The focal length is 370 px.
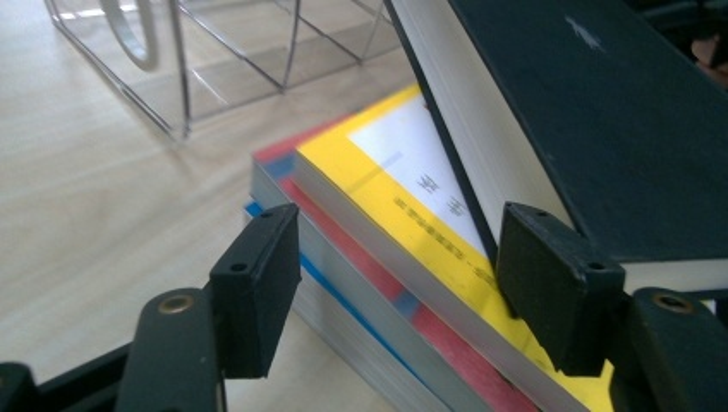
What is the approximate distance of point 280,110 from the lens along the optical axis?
0.769ft

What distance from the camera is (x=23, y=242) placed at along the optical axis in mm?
146

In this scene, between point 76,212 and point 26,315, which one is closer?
point 26,315

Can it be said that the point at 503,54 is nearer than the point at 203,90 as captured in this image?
Yes

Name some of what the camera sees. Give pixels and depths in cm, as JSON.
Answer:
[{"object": "red-edged book", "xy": [447, 332], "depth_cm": 11.7}]

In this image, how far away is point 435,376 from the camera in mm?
118

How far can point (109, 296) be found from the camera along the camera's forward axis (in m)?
0.14

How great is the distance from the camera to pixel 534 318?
79 mm

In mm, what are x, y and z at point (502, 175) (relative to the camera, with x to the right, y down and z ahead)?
(46, -10, 125)

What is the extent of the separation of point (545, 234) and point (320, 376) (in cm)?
10.7

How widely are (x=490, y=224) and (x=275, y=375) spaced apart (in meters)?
0.10

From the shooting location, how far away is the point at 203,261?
0.16 meters

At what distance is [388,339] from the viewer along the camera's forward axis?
0.13 metres

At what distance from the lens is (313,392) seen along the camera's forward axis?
0.467ft

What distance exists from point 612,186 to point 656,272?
0.03 m

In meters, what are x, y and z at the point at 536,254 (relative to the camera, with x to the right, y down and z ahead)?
(0.036, 0.010, 0.079)

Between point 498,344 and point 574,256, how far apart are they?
1.97 inches

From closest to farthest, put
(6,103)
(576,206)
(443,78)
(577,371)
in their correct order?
1. (577,371)
2. (576,206)
3. (443,78)
4. (6,103)
